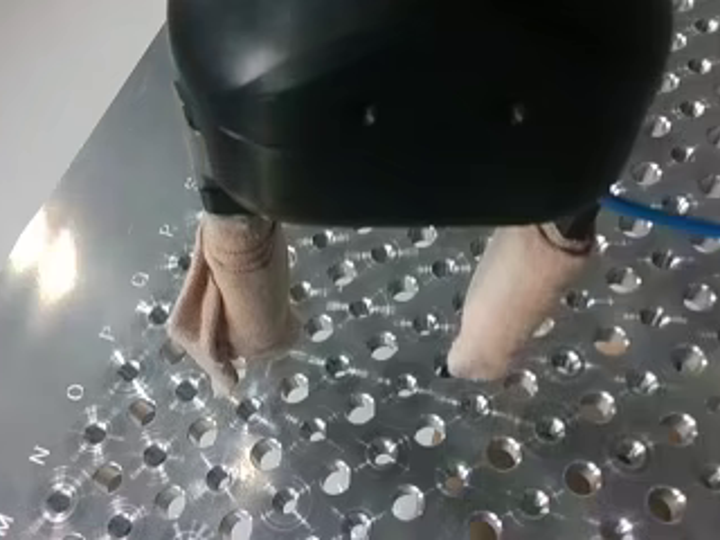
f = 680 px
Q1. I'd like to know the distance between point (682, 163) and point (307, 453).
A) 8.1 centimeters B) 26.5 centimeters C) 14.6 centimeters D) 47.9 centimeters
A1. C

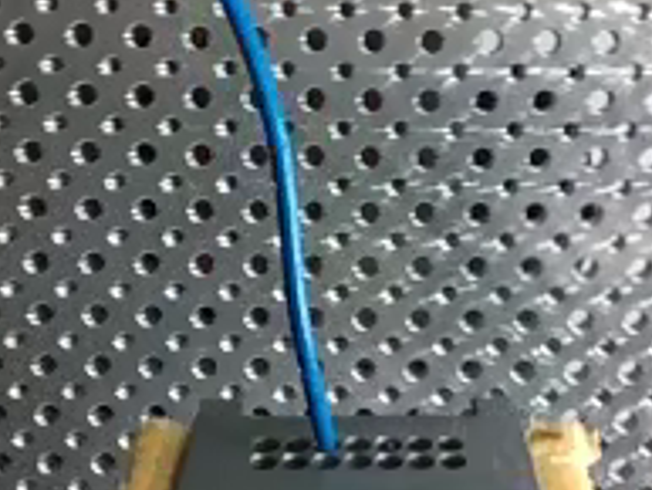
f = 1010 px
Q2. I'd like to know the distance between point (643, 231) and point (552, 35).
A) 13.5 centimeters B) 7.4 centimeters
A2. B

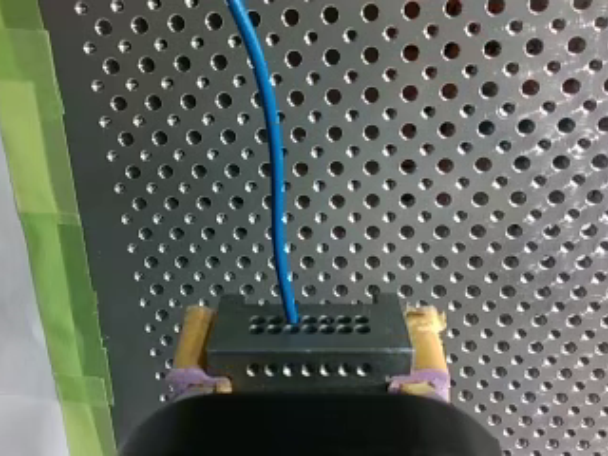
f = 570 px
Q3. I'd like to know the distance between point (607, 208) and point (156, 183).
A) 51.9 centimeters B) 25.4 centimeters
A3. B

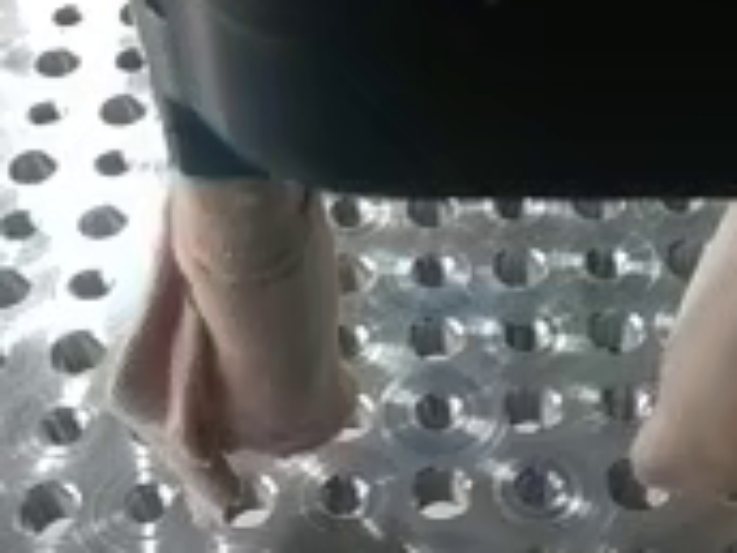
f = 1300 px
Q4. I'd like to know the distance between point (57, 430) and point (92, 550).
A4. 2.2 centimeters

